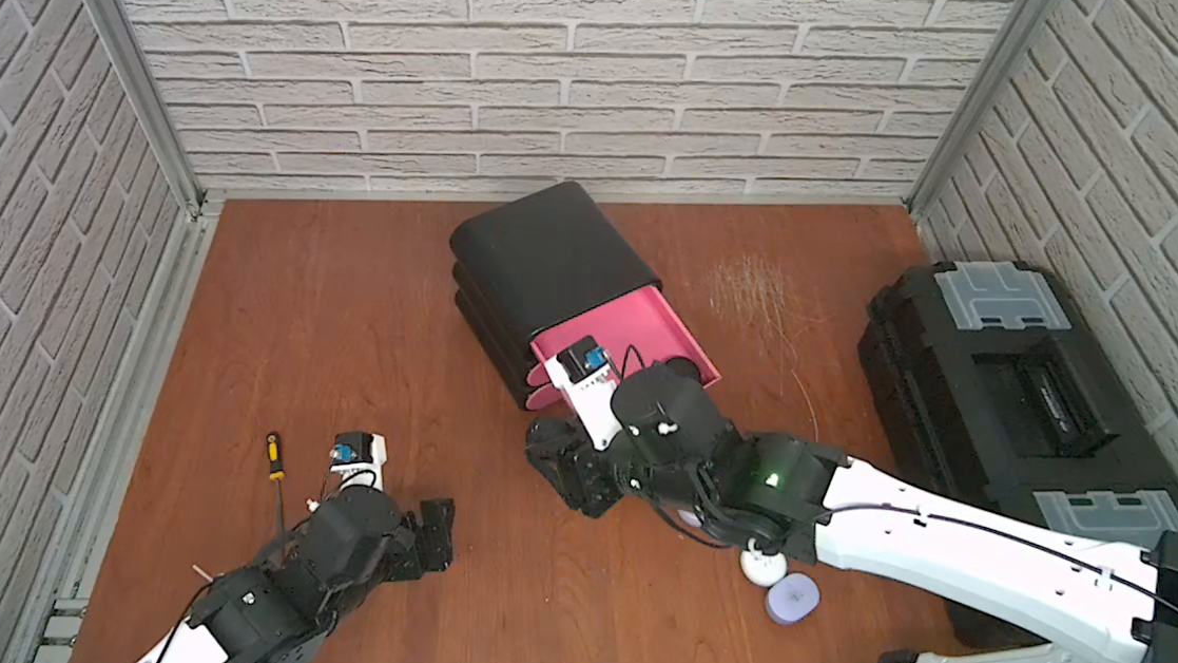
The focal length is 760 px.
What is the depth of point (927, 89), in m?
1.110
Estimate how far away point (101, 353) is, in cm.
101.8
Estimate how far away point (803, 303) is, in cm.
110.7
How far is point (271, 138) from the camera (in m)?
1.183
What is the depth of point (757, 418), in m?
0.997
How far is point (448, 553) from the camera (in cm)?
73.6
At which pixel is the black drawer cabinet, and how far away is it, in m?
(529, 268), 0.962 m
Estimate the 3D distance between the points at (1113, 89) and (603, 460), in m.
0.738
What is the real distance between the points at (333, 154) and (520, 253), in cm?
42.0
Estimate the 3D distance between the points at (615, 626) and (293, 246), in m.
0.706
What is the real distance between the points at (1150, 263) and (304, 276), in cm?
103.9
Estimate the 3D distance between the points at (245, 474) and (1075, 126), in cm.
109.7
